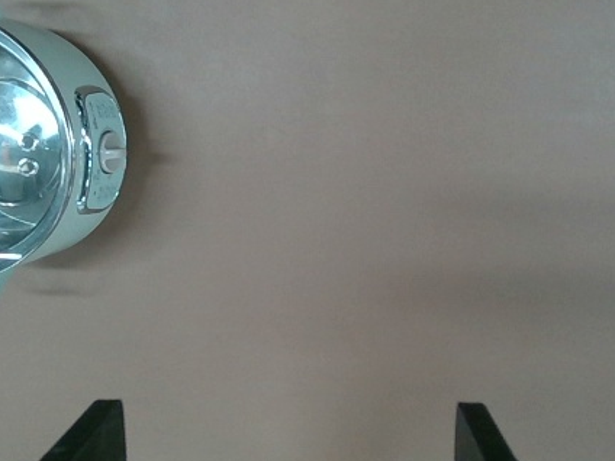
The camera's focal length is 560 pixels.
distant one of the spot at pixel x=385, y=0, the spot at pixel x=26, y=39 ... spot at pixel x=385, y=0
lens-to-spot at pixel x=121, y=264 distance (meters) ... 0.652
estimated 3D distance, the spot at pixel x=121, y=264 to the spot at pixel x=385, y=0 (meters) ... 0.412
